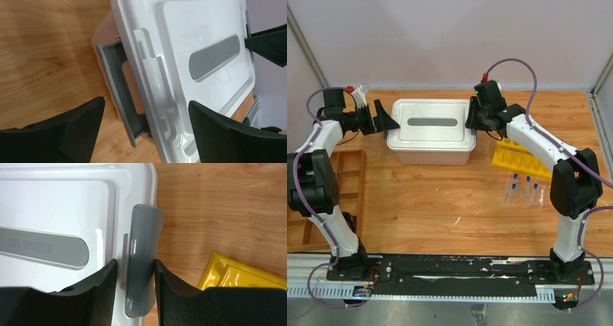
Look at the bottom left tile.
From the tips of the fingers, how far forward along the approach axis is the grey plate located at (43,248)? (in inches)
I'd say 0.8 in.

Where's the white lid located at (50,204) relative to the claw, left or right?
Hmm, left.

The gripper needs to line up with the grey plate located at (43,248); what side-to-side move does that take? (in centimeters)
10.7 cm to the left or so.

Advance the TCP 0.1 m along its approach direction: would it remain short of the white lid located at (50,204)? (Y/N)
N

